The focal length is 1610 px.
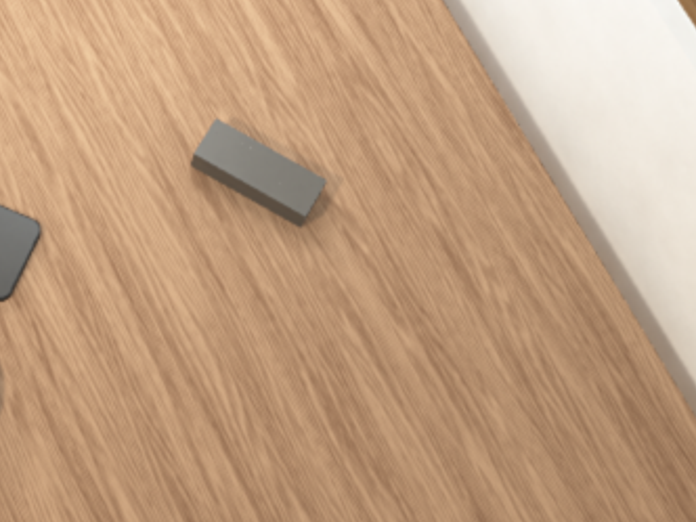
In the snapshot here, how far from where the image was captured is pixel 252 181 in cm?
134.6

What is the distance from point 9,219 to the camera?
4.294ft

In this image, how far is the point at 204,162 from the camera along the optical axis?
1.35m

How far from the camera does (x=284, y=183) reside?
1351mm

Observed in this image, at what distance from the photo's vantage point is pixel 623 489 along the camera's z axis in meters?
1.34
